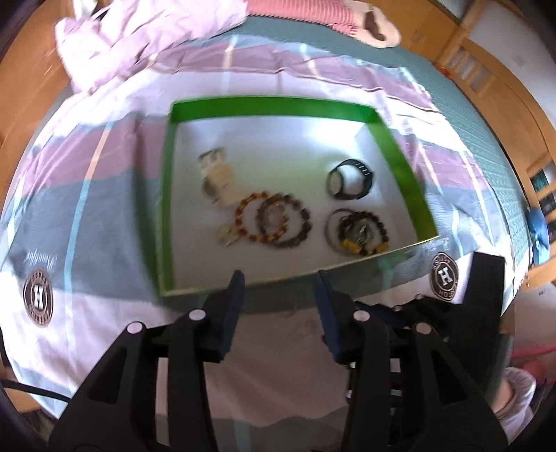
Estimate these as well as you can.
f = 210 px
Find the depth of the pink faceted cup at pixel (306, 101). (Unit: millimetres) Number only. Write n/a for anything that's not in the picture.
n/a
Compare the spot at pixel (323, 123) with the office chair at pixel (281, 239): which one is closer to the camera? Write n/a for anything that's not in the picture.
n/a
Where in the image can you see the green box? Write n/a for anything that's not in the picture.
(393, 147)
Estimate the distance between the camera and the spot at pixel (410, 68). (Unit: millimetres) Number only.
661
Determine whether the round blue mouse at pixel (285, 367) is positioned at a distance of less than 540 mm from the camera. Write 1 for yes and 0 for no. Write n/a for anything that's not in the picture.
n/a
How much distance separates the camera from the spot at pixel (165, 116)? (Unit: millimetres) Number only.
274
